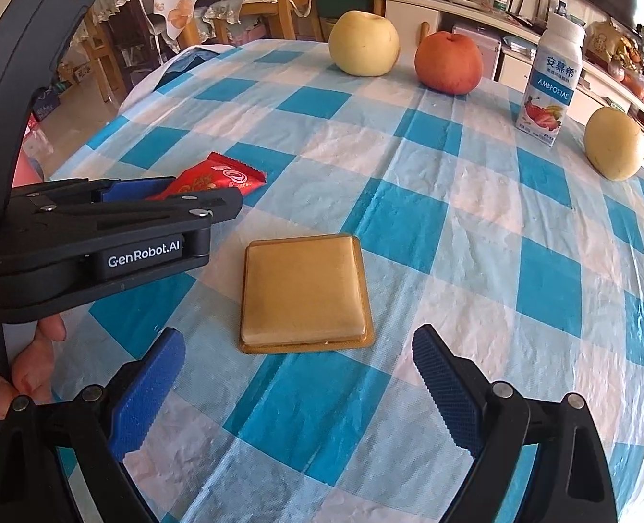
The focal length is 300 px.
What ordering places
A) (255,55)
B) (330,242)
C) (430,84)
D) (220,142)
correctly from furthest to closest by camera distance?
(255,55)
(430,84)
(220,142)
(330,242)

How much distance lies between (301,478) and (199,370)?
2.81 inches

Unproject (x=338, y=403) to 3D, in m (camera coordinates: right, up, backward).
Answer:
(0.008, -0.064, -0.122)

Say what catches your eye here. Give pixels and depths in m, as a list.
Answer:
- tabletop (467,228): 0.172 m
- tan tray (305,291): 0.142 m

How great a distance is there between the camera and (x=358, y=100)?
0.852ft

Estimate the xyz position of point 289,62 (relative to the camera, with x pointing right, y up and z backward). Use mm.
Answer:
(-39, 264, -327)

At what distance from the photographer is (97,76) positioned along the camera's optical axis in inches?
51.72

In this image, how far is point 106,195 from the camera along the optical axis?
13.6 cm

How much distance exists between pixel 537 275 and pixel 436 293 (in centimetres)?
7.7

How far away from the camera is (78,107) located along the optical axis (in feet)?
5.185

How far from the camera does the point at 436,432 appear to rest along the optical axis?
11.2 cm

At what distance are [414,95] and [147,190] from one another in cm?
27.0

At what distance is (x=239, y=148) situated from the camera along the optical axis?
22.1cm

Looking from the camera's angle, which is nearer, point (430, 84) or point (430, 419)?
point (430, 419)

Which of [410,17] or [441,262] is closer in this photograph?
[441,262]

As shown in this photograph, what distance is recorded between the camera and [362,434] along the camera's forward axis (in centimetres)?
11.4

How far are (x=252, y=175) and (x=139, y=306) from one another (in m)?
0.111

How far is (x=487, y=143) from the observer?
223mm
